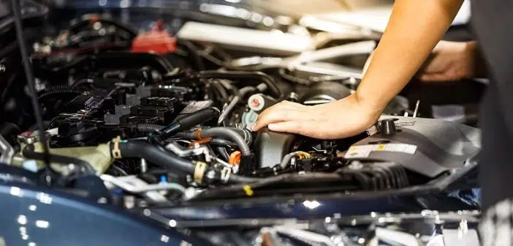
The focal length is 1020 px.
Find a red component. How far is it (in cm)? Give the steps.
Position in the image: (155, 41)
Endpoints: (131, 43), (175, 39)
Size in the image = sqrt((175 - 131)^2 + (43 - 39)^2) = 44 px
Real size ≈ 10.3 cm
Depth = focal length * real size / size in the image = 1020 * 10.3 / 44 = 238.8 cm
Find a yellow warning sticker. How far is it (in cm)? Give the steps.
Position in the image: (378, 148)
Endpoints: (346, 152), (416, 146)
Size in the image = sqrt((416 - 346)^2 + (152 - 146)^2) = 70 px
Real size ≈ 11.6 cm
Depth = focal length * real size / size in the image = 1020 * 11.6 / 70 = 169.0 cm
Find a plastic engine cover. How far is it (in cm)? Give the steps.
Position in the image: (419, 144)
Endpoints: (345, 153), (479, 144)
Size in the image = sqrt((479 - 345)^2 + (153 - 144)^2) = 134 px
Real size ≈ 22.5 cm
Depth = focal length * real size / size in the image = 1020 * 22.5 / 134 = 171.3 cm
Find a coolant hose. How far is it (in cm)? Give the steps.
Position in the image: (167, 159)
Endpoints: (110, 143), (258, 180)
Size in the image = sqrt((258 - 110)^2 + (180 - 143)^2) = 153 px
Real size ≈ 24.8 cm
Depth = focal length * real size / size in the image = 1020 * 24.8 / 153 = 165.3 cm
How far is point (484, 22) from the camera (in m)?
1.449
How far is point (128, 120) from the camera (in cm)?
183.1
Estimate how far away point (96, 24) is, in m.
2.494
